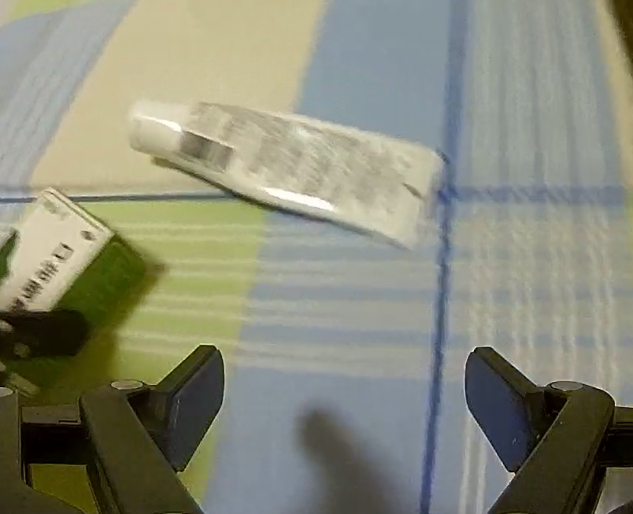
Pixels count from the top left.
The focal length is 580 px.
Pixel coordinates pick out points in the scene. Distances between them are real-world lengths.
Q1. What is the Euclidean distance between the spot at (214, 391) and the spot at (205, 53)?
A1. 23.2 cm.

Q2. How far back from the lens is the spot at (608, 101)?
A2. 22.6 cm.

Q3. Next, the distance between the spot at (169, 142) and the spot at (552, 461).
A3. 21.1 cm.

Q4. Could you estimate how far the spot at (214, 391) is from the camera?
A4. 12.2 cm.

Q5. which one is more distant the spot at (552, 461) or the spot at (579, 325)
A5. The spot at (579, 325).

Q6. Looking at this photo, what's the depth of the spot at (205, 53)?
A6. 30.4 cm.

